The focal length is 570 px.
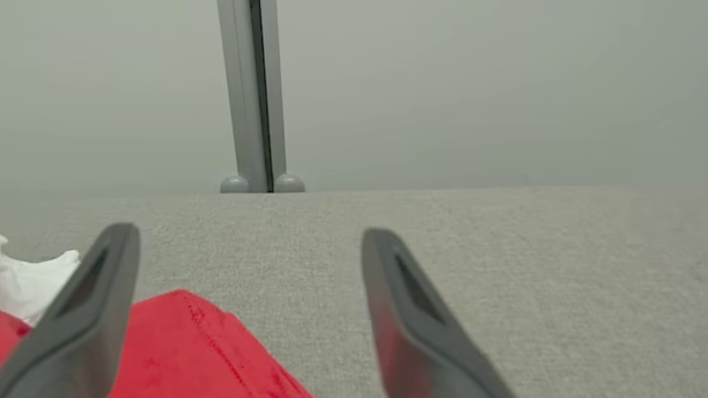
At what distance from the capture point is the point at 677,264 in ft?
1.10

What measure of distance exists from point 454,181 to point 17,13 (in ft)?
1.85

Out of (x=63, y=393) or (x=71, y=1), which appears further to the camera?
(x=71, y=1)

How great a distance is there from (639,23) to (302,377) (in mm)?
568

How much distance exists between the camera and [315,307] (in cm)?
29.0

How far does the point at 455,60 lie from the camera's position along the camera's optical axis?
0.66 m

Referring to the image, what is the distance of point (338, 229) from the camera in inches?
14.48

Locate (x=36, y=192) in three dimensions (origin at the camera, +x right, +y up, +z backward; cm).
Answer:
(-43.6, 1.0, -72.3)

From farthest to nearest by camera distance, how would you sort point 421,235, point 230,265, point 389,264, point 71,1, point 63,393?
1. point 71,1
2. point 421,235
3. point 230,265
4. point 389,264
5. point 63,393

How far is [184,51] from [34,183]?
11.51 inches

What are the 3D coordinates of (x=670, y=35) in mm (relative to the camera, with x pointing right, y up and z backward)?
(326, 171, -645)

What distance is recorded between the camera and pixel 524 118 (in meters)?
0.69

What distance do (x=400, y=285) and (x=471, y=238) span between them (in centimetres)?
27.2

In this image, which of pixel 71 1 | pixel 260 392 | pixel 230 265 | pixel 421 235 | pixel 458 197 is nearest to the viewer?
pixel 260 392

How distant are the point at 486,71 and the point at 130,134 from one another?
43.3 centimetres

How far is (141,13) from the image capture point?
24.53 inches

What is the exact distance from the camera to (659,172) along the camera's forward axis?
717 millimetres

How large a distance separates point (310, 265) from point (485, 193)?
0.16 meters

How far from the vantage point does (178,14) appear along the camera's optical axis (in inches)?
24.64

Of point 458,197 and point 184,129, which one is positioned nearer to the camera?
point 458,197

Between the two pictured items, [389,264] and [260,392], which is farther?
[260,392]

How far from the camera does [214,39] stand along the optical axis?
63.9 cm

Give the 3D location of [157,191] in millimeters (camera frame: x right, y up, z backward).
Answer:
(-260, 11, -725)
